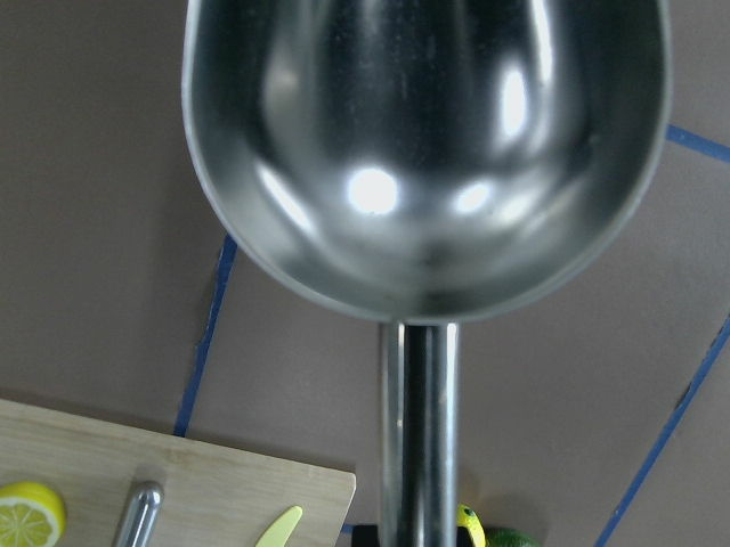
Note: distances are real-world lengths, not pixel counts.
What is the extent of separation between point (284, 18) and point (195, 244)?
0.950 feet

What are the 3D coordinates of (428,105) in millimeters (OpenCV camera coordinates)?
(13, -36, 115)

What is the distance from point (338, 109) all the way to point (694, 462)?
519mm

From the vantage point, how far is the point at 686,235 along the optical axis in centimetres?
40.3

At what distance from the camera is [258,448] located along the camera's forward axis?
1.420 ft

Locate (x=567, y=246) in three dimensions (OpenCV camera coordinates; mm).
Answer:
(38, -5, 100)

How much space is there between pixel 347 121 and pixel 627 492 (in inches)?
19.79

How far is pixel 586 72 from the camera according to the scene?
4.26 inches

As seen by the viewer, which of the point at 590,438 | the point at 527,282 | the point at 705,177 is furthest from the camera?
the point at 590,438

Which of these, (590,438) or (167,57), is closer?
(167,57)

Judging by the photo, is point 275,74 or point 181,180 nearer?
point 275,74

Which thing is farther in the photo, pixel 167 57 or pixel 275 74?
pixel 167 57

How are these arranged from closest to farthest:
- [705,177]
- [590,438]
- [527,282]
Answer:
[527,282], [705,177], [590,438]

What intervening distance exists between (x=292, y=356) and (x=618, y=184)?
0.335 metres

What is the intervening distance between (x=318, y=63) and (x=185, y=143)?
26.8cm

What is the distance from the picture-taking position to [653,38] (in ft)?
0.329

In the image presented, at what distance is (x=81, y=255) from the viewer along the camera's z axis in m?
0.370

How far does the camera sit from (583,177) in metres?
0.107

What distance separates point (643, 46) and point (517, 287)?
0.053 meters

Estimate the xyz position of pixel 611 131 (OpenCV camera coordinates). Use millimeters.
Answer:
(49, -28, 105)

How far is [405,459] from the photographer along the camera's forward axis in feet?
0.271

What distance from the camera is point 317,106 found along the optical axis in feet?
0.363

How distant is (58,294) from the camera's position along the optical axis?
14.88 inches
